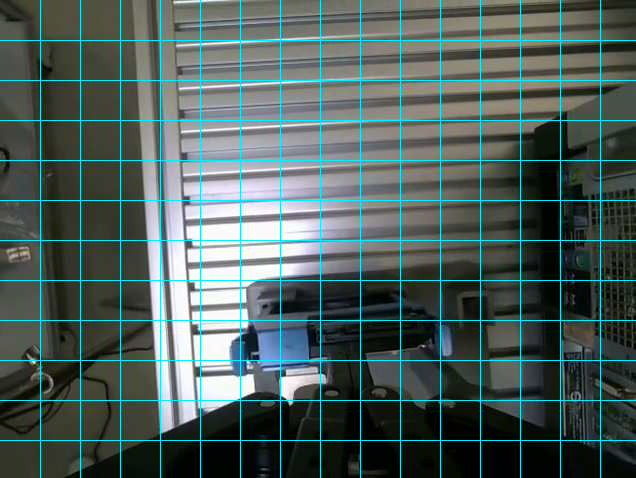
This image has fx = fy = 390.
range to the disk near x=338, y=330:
20.8 cm.
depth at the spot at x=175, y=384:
36.7 cm.
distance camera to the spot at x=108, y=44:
119.5 cm.
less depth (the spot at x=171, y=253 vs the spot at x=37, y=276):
The spot at x=171, y=253.
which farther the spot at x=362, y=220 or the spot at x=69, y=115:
The spot at x=69, y=115.
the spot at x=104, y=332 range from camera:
119.6 cm.
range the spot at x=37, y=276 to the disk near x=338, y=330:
114.2 cm.
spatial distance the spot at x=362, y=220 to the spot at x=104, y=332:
112.7 cm.
